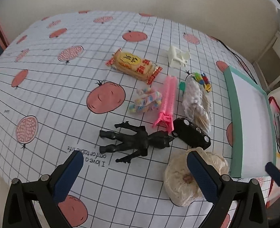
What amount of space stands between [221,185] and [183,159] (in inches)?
4.24

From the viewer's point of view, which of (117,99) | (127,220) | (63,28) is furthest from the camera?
(63,28)

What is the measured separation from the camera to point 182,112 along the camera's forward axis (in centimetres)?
21.9

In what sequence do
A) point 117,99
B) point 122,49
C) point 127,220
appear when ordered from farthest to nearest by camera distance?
point 122,49
point 117,99
point 127,220

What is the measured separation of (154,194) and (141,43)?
33.8 cm

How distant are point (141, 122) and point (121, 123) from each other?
0.122 feet

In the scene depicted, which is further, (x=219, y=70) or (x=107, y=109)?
(x=219, y=70)

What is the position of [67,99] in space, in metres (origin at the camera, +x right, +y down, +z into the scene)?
(-0.135, -0.027, 0.202)

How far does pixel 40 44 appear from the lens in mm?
268

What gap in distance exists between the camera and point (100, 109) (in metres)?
0.201

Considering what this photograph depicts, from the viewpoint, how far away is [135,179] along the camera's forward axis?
0.541 feet

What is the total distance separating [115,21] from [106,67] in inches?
9.71

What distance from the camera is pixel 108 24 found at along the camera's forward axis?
32.4 cm

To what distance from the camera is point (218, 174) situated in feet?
0.223

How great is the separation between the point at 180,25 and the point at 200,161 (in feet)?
1.643

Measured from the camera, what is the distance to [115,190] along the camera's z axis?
15.4 cm

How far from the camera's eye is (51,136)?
171 mm

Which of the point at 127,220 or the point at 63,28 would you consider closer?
the point at 127,220

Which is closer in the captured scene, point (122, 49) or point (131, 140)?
point (131, 140)

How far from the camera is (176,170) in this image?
157mm

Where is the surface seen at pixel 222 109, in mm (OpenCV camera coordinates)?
(191, -11, 236)

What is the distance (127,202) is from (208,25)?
696 millimetres

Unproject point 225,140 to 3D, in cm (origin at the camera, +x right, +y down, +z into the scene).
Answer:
(17.9, 5.4, 20.7)
